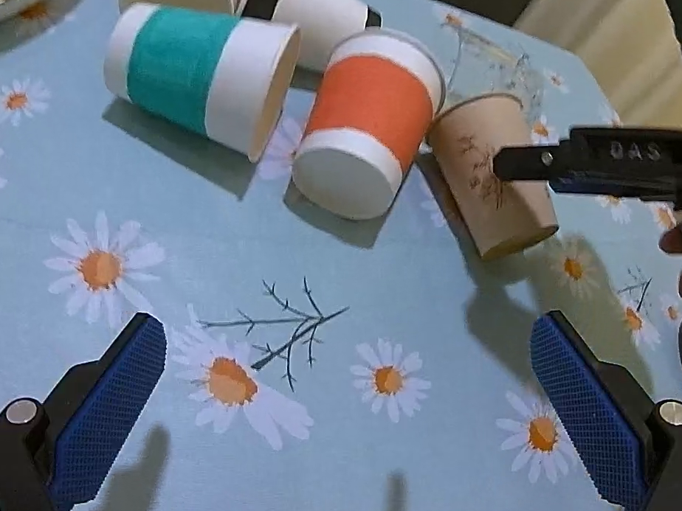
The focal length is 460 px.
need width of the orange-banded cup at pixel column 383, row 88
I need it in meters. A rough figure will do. 0.06 meters
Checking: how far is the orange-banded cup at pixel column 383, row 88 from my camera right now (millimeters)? 235 millimeters
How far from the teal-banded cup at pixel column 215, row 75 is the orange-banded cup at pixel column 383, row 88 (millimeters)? 87 millimeters
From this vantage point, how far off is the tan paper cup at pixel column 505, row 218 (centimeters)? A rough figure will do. 25 centimeters
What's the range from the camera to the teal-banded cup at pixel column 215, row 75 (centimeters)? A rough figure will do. 20 centimeters
